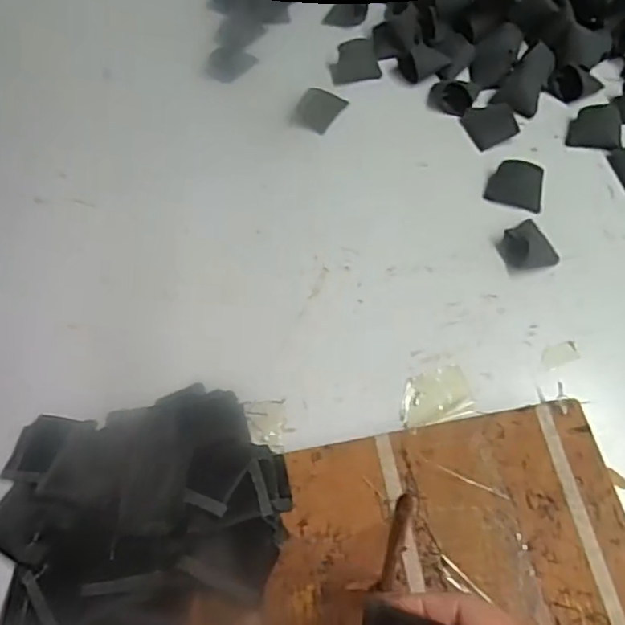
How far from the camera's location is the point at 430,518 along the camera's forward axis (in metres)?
0.365

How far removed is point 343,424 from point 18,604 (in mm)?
228

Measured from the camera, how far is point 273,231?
1.609ft

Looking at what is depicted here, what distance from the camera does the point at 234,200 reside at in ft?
1.673

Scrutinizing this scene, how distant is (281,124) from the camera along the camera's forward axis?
1.788ft

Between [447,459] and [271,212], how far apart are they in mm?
248

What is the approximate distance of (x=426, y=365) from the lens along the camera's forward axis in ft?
1.395

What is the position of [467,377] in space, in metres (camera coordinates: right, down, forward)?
(0.110, 0.046, 0.420)

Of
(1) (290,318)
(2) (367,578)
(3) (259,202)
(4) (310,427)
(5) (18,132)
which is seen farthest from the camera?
(5) (18,132)

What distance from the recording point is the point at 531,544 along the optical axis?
0.354 meters

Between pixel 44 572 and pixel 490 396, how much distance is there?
309 millimetres

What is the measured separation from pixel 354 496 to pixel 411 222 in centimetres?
23.0

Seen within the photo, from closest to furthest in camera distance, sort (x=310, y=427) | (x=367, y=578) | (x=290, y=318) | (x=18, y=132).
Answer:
1. (x=367, y=578)
2. (x=310, y=427)
3. (x=290, y=318)
4. (x=18, y=132)

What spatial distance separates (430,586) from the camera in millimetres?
346

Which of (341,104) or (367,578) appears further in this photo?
(341,104)

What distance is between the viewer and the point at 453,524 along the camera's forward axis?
0.363 meters

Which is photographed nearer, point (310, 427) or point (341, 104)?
point (310, 427)

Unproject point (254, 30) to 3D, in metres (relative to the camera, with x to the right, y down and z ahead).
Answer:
(-0.060, -0.290, 0.606)

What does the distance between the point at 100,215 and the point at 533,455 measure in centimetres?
39.2

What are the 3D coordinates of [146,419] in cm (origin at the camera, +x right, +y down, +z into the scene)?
(-11.2, 7.2, 39.8)

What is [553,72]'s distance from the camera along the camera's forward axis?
1.769 ft

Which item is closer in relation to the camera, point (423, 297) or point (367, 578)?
point (367, 578)
